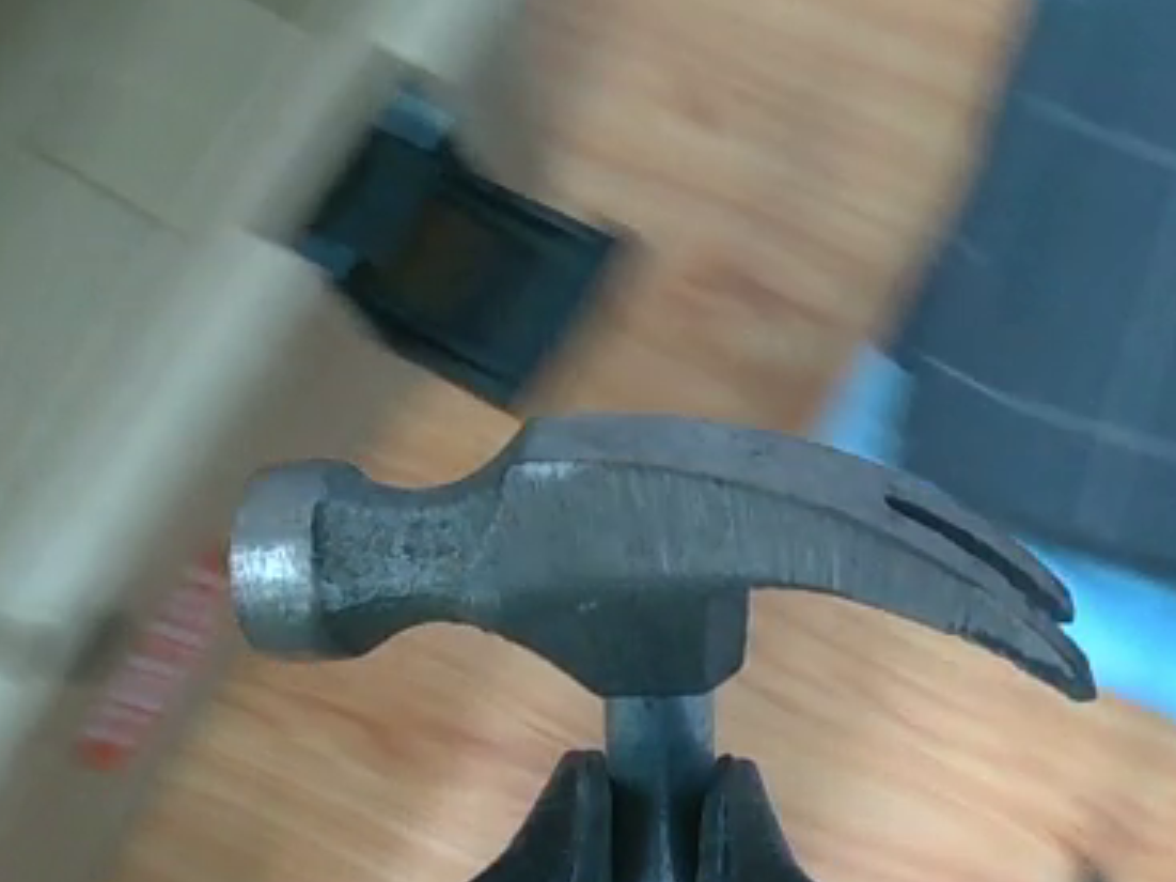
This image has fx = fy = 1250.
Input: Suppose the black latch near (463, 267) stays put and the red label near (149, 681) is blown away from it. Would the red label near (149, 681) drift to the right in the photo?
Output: no
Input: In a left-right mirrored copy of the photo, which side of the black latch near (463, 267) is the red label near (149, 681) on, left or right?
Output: right
